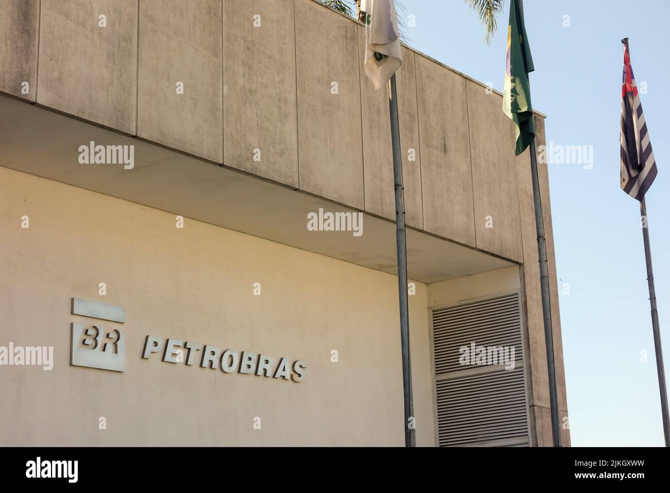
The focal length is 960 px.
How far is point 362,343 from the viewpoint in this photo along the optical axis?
13.6 meters

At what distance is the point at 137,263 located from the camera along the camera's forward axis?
434 inches

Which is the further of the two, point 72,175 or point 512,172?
point 512,172

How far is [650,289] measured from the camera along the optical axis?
1309 cm

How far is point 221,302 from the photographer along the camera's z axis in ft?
38.9

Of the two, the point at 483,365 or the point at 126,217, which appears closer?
the point at 126,217

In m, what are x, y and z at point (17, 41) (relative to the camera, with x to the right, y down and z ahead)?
(-2.88, -1.86, 8.68)

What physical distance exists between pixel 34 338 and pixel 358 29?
19.1 ft

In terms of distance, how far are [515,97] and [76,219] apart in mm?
5521

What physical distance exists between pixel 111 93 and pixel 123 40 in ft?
2.06

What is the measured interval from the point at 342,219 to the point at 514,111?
252cm

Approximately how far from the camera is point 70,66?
9.08m

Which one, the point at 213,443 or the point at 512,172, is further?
the point at 512,172

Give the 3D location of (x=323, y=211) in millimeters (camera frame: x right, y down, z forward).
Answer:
(-144, -437, 11859)

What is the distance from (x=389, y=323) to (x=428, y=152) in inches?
107

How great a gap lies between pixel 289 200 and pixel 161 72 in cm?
236

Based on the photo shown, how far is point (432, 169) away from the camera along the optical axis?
1300 cm

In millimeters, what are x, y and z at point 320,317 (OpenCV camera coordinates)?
(-201, 979, 13133)

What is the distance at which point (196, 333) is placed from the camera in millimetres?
11484

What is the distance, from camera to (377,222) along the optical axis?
12.3 metres

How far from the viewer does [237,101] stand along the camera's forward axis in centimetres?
1060
